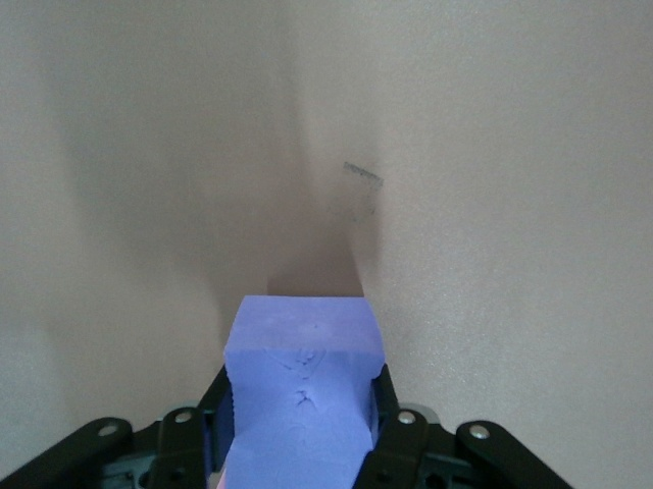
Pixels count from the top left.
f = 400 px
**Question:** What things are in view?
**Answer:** A purple-blue block, black gripper fingers, a pale surface with a dark scuff

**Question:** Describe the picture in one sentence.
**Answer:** A black gripper holds a purple-blue, foam-like block in front of a plain pale surface with a small dark scuff mark.

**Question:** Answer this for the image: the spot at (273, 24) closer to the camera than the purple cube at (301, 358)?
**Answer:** no

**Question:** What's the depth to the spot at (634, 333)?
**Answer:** 7.6in

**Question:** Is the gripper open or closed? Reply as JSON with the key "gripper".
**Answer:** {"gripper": "closed"}

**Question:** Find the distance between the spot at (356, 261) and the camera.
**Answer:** 7.6in

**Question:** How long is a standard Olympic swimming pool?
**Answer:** An Olympic swimming pool is 50 metres long.

